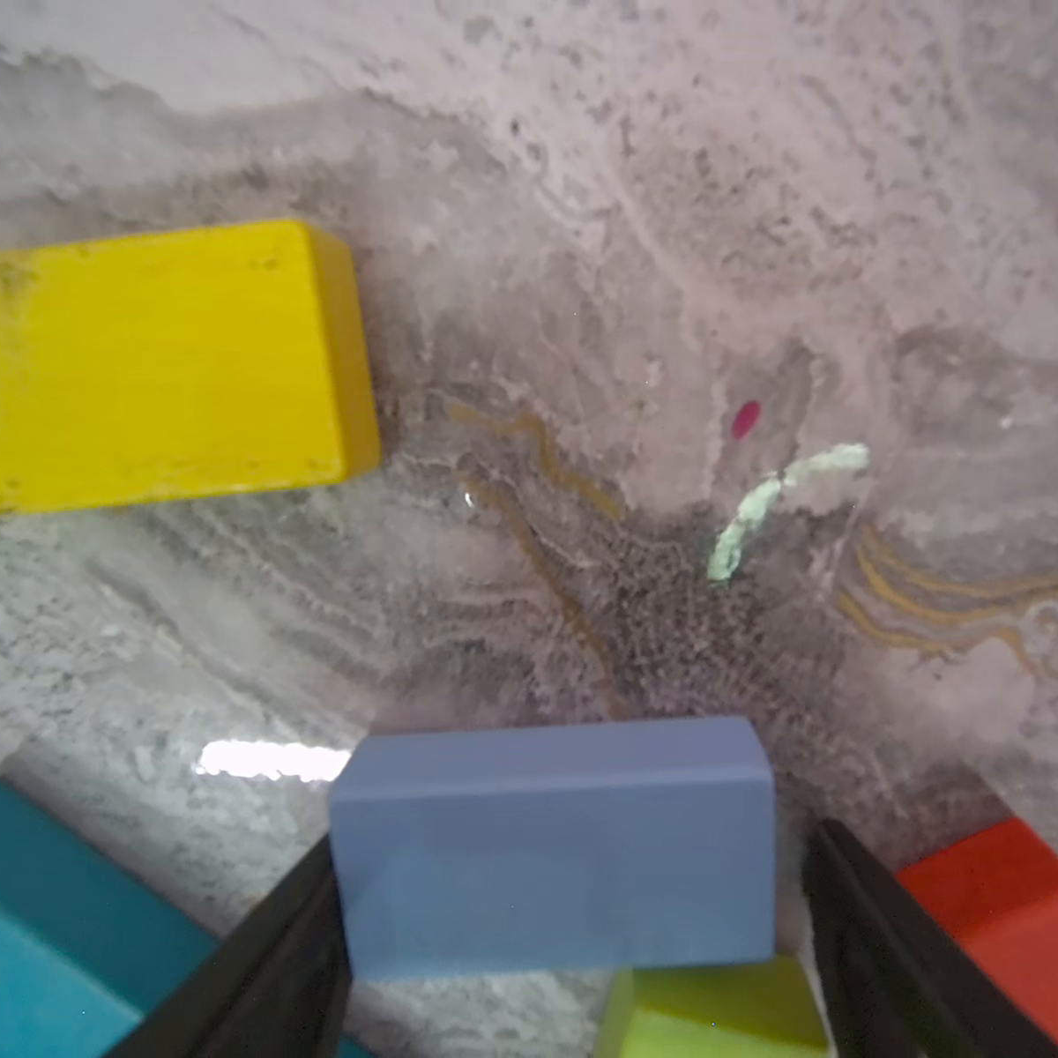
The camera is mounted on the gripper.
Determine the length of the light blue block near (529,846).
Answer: 6.0 centimeters.
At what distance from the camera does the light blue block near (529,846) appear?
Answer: 8.0 centimeters.
